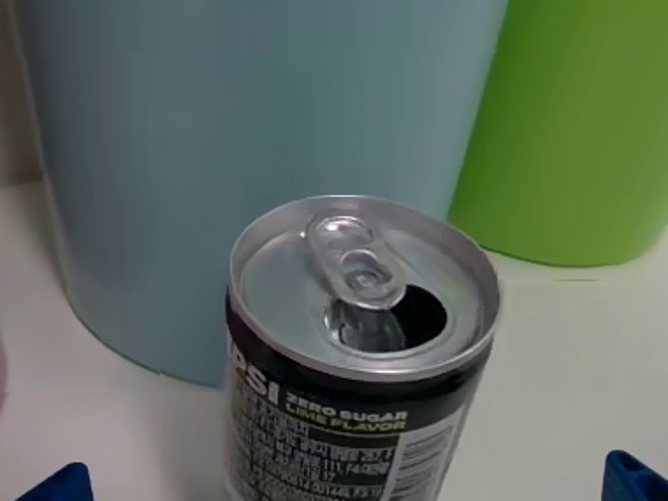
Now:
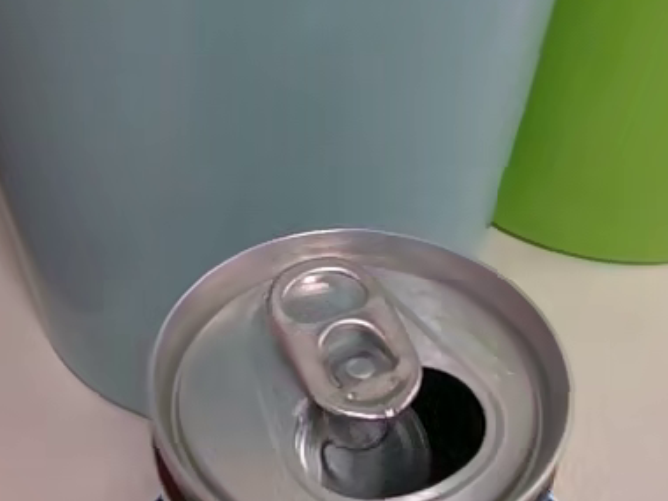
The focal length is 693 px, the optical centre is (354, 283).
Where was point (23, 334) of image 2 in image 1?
[53, 308]
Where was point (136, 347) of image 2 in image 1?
[159, 310]
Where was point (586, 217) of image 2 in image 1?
[524, 224]
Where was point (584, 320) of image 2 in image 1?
[521, 309]
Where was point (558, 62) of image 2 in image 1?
[499, 97]
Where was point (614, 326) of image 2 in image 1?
[545, 313]
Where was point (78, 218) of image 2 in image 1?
[125, 202]
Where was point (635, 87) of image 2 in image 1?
[560, 118]
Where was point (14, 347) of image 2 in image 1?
[47, 317]
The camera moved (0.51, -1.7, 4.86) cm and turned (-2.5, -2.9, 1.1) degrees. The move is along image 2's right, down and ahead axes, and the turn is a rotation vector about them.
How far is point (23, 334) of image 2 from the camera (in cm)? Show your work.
Same point in image 1: (53, 308)
Lens distortion: small
With the camera's turn undone = (53, 308) rotated by (2.5, 2.9, -1.1) degrees = (94, 283)
Parallax in x = 94 - 23 = 71 px
Pixels from centre = 94 - 354 = -260 px
Depth = (focal length * move right - pixels from centre * move ahead) / parallax = (693 * 0.51 - (-260) * 4.86) / 71 = (353.43 - (-1263.6)) / 71 = 1617.03 / 71 = 22.8 cm
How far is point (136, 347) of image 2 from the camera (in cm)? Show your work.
Same point in image 1: (159, 310)
Lens distortion: small
With the camera's turn undone = (159, 310) rotated by (2.5, 2.9, -1.1) degrees = (197, 283)
Parallax in y = 283 - 347 = -64 px
Pixels from centre = 283 - 283 = 0 px
Depth = (focal length * move down - pixels from centre * move ahead) / parallax = (693 * (-1.7) - 0 * 4.86) / (-64) = (-1178.1 - 0) / (-64) = -1178.1 / (-64) = 18.4 cm
